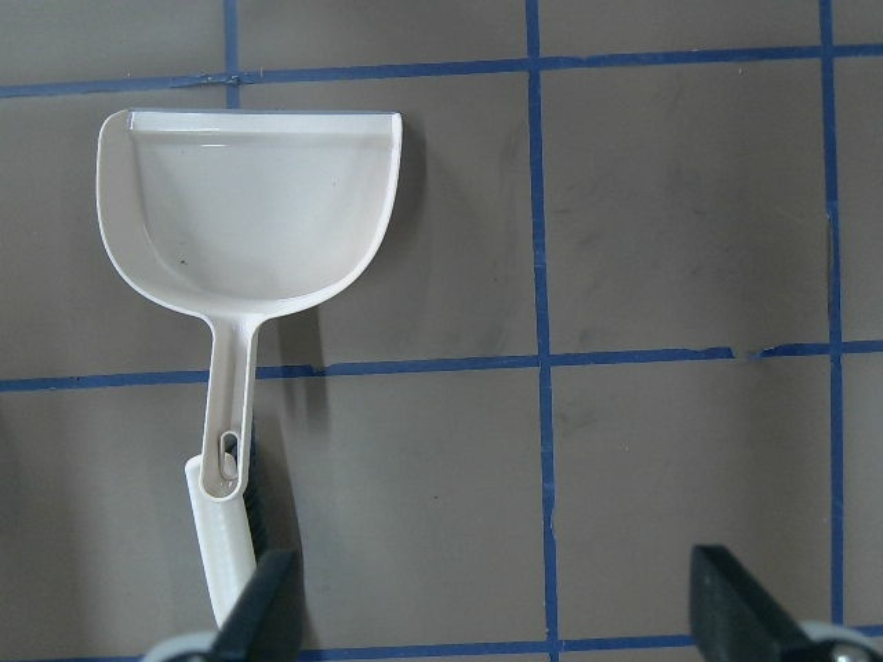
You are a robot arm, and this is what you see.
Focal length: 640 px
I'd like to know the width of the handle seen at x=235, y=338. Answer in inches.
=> approx. 1.3 in
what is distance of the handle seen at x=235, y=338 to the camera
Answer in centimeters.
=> approx. 45.6 cm
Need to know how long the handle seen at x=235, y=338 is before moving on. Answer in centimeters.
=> approx. 12.5 cm
